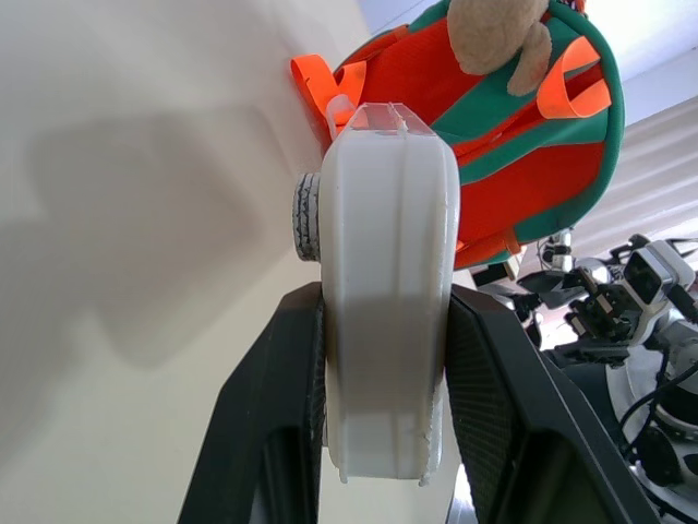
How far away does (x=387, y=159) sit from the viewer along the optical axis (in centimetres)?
8.2

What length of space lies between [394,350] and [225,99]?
18.8cm

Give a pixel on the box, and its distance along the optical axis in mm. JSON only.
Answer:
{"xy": [383, 296], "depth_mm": 84}

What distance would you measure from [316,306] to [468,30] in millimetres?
257

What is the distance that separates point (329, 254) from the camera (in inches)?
3.29

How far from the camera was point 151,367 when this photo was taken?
14.5 cm

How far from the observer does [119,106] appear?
0.17 meters

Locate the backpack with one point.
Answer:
[514, 120]

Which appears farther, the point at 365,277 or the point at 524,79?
the point at 524,79

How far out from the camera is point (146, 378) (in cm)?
14.2

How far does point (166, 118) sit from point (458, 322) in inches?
6.47

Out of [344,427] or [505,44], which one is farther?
[505,44]

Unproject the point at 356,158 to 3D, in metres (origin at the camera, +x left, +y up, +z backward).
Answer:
(-0.001, 0.020, -0.082)

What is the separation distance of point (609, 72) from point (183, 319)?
0.914ft

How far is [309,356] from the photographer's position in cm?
6.9

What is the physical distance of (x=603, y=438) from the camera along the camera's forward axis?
62 millimetres

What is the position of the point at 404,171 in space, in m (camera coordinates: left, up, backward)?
(-0.010, 0.017, -0.081)

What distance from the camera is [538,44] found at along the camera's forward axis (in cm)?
26.2

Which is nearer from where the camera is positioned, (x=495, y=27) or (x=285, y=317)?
(x=285, y=317)
